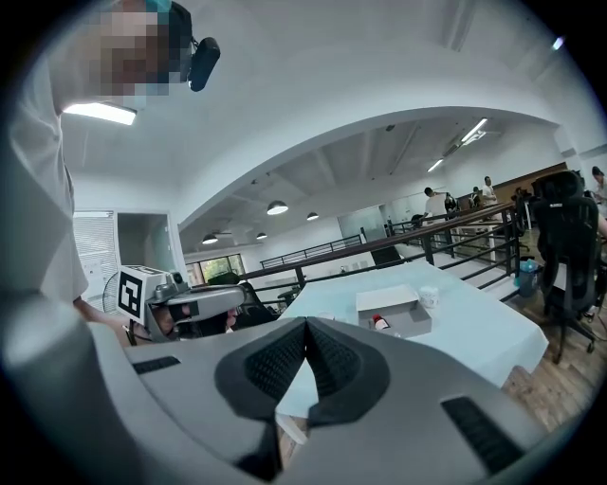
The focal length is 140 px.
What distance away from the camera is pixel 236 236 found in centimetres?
576.8

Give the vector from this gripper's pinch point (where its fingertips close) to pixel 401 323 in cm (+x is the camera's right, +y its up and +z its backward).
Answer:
(37.3, -24.3, -33.5)

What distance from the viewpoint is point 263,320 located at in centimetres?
123.7

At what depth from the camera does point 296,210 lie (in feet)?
23.539

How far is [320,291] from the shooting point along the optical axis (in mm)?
1068

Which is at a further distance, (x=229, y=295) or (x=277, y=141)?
(x=277, y=141)

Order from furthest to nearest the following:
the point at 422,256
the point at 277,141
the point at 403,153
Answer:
the point at 403,153 > the point at 277,141 > the point at 422,256

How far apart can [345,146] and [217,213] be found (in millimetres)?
5259

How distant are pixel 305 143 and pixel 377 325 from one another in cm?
168.3

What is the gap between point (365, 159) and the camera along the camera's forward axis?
458.7 cm

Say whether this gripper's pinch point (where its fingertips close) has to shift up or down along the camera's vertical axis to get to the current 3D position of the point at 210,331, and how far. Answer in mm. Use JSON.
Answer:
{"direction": "down", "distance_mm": 83}

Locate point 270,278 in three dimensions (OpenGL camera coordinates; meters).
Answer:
(-1.660, -1.584, -6.735)

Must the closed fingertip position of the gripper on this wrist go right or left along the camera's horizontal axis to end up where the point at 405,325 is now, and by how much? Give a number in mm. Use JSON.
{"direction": "right", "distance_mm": 325}

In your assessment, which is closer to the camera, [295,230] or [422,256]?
[422,256]

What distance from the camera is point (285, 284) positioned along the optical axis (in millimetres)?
1596

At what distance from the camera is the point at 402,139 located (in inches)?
133.19

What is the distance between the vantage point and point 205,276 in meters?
5.532

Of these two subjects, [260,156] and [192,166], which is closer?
[260,156]

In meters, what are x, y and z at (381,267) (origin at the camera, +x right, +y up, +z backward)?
(0.721, -0.208, -1.242)

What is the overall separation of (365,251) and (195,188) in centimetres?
266.7

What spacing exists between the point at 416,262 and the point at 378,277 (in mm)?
385

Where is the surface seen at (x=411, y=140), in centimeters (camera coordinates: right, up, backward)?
(331.9, 328.8, -325.3)

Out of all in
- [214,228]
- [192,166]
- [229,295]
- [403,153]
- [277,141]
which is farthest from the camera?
[214,228]

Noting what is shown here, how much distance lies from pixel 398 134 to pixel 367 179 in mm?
3088

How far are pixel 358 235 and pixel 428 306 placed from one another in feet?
22.077

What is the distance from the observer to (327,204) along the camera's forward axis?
6814mm

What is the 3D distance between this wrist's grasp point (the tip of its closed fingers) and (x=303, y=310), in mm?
785
